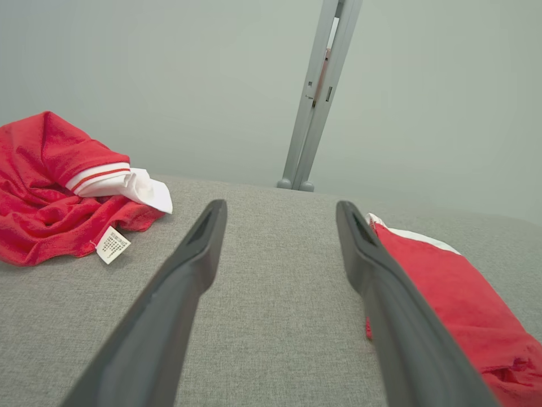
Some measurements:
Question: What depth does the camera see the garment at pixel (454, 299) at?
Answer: 250 mm.

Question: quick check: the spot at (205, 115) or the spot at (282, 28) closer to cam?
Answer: The spot at (282, 28).

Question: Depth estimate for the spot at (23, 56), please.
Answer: 560 mm.

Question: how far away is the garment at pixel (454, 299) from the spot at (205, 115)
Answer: 607 mm.

